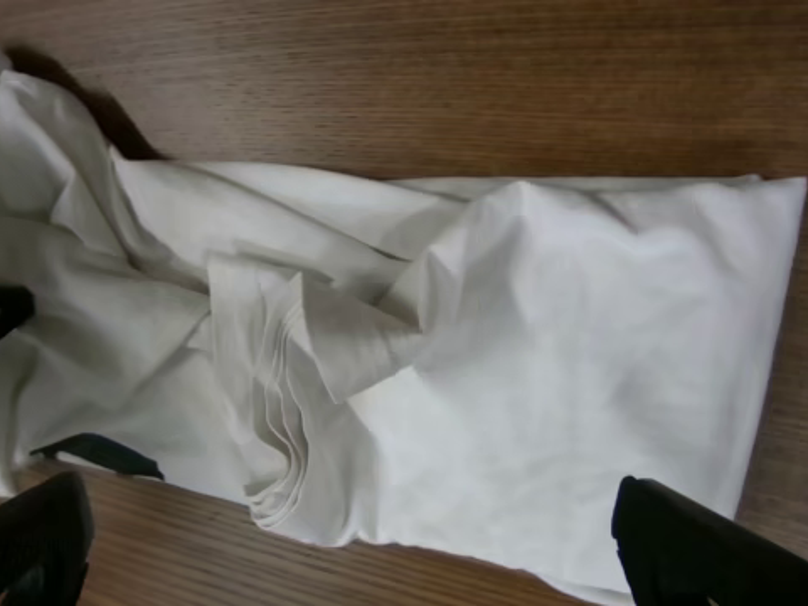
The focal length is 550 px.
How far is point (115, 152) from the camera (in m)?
0.27
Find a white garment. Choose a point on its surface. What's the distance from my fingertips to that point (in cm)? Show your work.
Where the fingertips would meet: at (362, 501), depth ≈ 9.5 cm
White garment: at (396, 359), depth ≈ 20.7 cm
Ahead = object depth - fingertip depth = 20.7 - 9.5 = 11.2 cm
Right of the fingertips ≈ 1.3 cm
Down from the fingertips ≈ -1.3 cm
Distance = √(ahead² + right² + down²) = √(11.2² + 1.3² + (-1.3)²) = 11.3 cm
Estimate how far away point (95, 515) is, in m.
0.34
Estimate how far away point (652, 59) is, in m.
0.19
